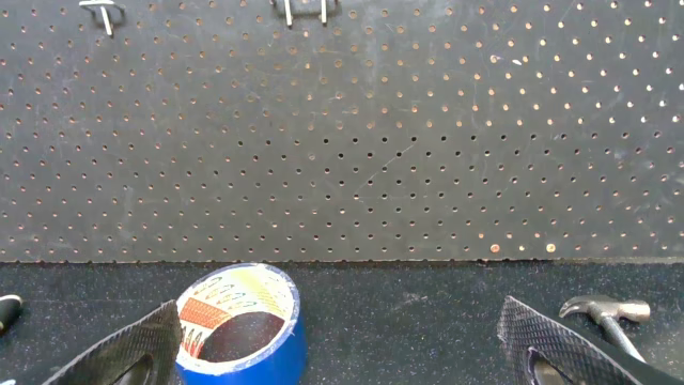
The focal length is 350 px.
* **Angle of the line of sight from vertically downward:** 59 deg
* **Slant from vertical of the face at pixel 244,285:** 4 deg
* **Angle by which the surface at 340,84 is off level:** 77 deg
